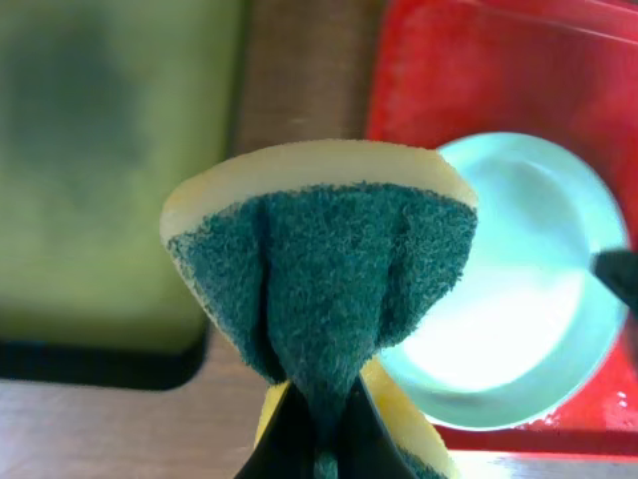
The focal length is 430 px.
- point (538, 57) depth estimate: 27.6 centimeters
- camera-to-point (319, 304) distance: 7.3 centimeters
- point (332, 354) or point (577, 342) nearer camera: Point (332, 354)
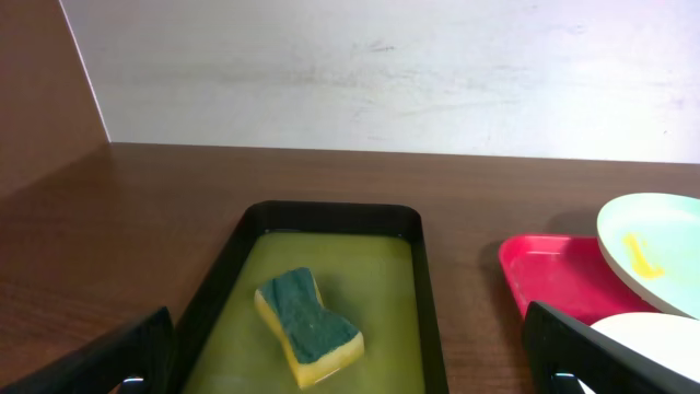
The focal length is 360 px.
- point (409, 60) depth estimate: 54.1 centimeters
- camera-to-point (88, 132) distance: 62.4 centimeters
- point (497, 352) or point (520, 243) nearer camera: Point (497, 352)
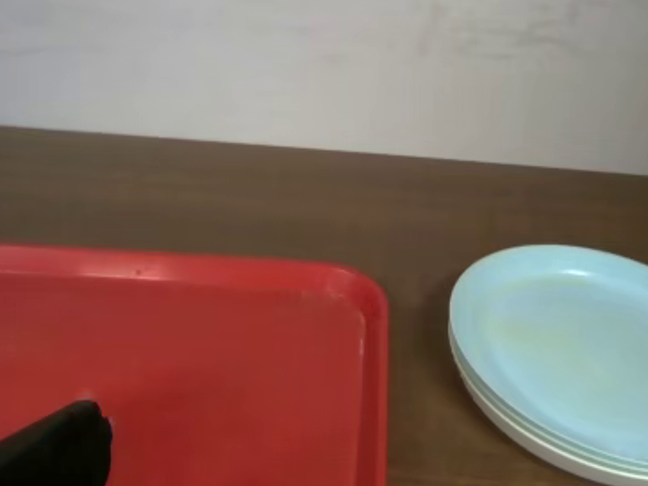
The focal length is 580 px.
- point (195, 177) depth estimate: 55.9 centimeters
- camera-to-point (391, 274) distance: 42.9 centimeters
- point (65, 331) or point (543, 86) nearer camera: Point (65, 331)
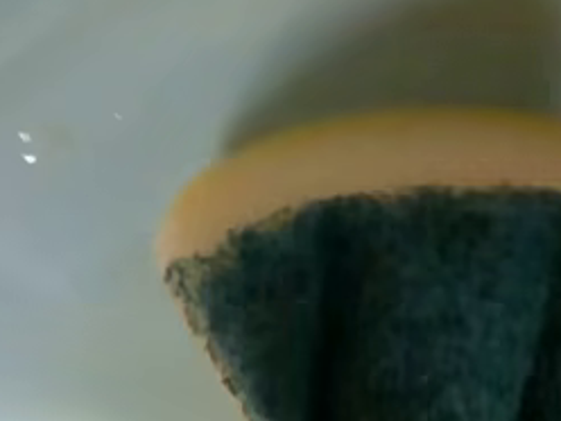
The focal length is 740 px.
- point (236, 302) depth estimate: 7.9 centimeters
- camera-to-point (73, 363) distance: 10.1 centimeters
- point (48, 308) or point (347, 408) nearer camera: Point (347, 408)
